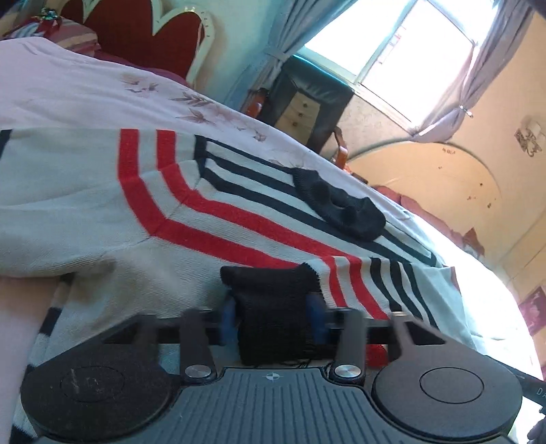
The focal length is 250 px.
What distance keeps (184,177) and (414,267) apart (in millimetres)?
293

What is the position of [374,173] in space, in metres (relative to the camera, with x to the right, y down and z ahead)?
(0.708, -0.443, 1.670)

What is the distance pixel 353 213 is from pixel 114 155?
0.272 meters

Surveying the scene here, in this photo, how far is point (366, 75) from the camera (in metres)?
1.297

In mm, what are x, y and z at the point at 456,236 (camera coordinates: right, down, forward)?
(1559, 2, 1793)

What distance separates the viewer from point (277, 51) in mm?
1118

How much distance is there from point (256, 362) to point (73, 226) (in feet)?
0.425

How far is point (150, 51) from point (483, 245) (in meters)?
3.156

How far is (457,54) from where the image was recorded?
1.022 m

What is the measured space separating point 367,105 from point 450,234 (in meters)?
1.235

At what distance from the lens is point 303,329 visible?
0.422ft

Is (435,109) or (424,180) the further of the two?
(424,180)

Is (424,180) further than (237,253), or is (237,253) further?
(424,180)

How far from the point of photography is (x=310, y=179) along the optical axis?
1.044 feet

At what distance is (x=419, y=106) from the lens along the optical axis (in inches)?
53.20

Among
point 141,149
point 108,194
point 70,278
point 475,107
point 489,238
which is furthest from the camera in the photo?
point 489,238

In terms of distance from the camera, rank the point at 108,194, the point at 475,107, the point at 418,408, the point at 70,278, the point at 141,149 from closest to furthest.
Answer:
1. the point at 418,408
2. the point at 70,278
3. the point at 108,194
4. the point at 141,149
5. the point at 475,107

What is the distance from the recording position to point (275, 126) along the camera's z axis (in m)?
1.374

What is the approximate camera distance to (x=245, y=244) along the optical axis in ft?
0.625

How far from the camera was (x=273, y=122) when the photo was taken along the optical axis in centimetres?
136.0

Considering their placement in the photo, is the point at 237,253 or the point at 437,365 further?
the point at 237,253

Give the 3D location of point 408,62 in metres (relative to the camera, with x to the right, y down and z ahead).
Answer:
(0.857, -1.109, 1.176)

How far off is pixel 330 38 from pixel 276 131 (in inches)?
52.83
